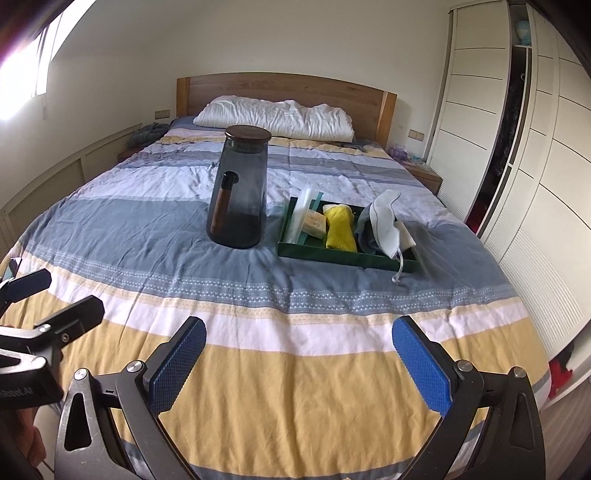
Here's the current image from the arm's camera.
- the white pillow at (273, 119) / the grey cloth at (363, 230) distance: 44.3 inches.
- the white face mask at (383, 222) observed depth: 19.1 inches.
- the yellow cloth at (339, 228)–the dark green tray at (332, 252) distance: 3.0 inches.
- the grey cloth at (363, 230) depth from viewpoint: 19.8 inches.
- depth reading for the surface at (191, 164): 33.7 inches.
- measured depth of the pale sponge at (314, 223): 20.6 inches.
